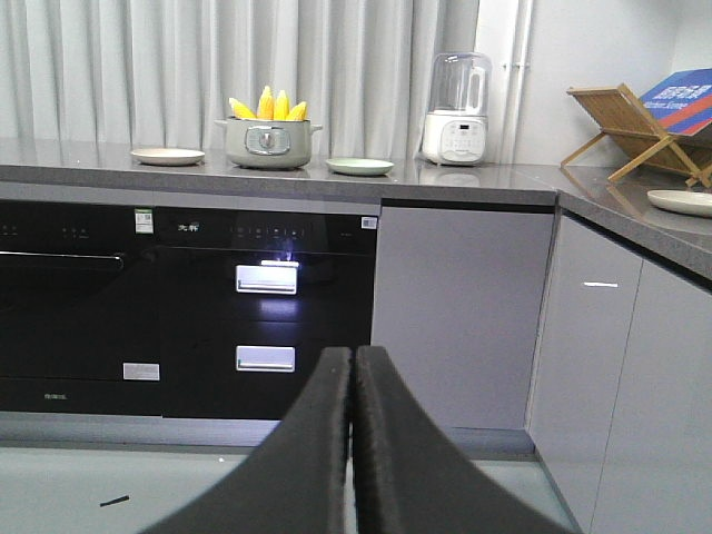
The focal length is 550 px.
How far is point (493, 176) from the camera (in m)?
1.665
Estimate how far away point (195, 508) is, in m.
0.062
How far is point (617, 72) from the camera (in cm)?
197.2
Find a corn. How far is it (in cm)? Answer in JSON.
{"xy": [240, 110], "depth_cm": 160.8}
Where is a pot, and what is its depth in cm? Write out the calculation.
Position in the image: (258, 144)
Endpoints: (225, 141), (311, 145)
Size in the image = √((311 − 225)² + (145 − 141)²) = 86 px
Actual size ≈ 23.9 cm
Depth = focal length × actual size / size in the image = 550 × 23.9 / 86 = 152.8 cm
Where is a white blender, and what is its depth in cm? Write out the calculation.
Position in the image: (456, 119)
Endpoints: (453, 163), (460, 52)
Size in the image = √((460 − 453)² + (163 − 52)²) = 111 px
Actual size ≈ 36.4 cm
Depth = focal length × actual size / size in the image = 550 × 36.4 / 111 = 180.4 cm
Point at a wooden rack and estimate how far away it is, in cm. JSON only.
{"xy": [621, 116], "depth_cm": 169.9}
